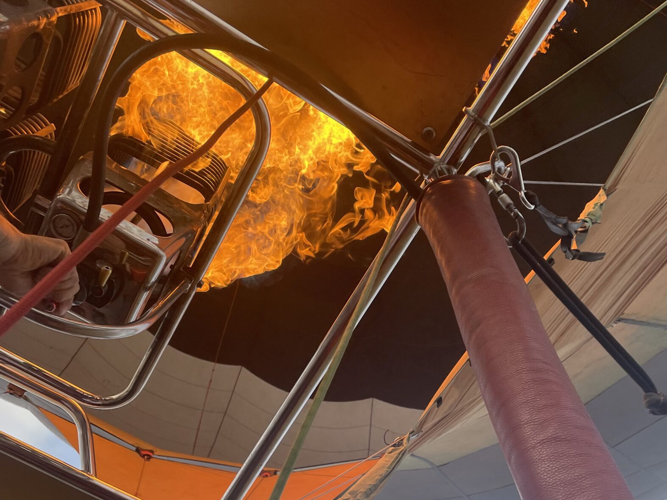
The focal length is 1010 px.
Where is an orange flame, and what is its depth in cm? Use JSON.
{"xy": [282, 173], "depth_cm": 248.7}
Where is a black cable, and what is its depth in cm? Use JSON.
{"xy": [260, 65], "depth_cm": 162.3}
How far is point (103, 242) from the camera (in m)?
1.790
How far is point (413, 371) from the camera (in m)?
3.272
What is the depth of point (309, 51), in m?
1.695
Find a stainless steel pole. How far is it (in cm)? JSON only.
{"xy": [82, 100], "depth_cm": 176.9}
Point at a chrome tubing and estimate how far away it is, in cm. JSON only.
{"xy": [305, 387], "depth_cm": 194.4}
